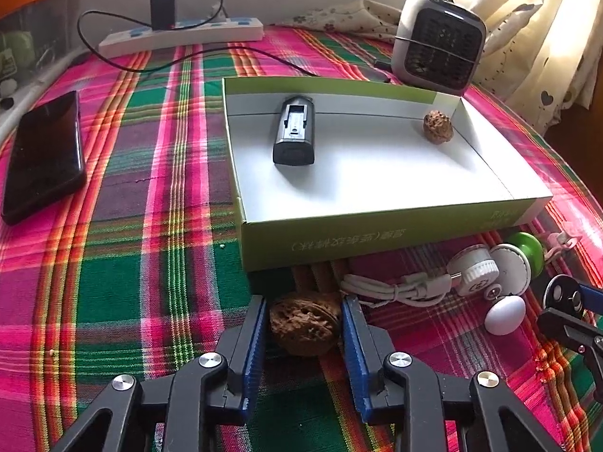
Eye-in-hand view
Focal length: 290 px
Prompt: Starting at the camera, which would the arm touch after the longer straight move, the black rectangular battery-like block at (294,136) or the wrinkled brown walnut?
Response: the black rectangular battery-like block

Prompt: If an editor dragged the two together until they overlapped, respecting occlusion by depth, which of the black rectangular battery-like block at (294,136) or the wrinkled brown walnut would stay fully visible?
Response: the wrinkled brown walnut

